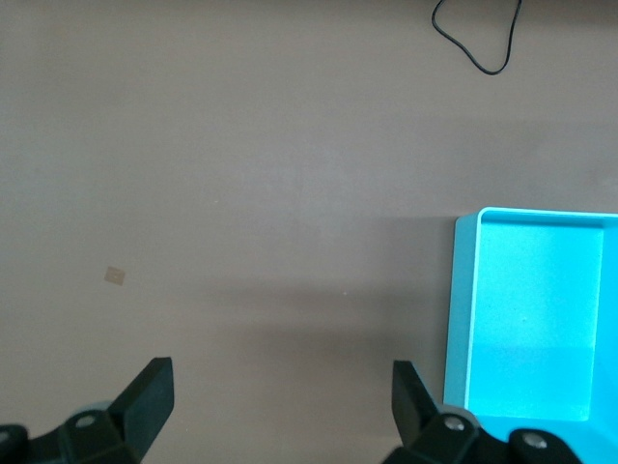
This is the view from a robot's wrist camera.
Operator: Is pixel 101,329 more distant from the camera than 25 cm? Reply YES or NO.
Robot: YES.
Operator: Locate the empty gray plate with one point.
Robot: I can't tell, because I don't see any empty gray plate.
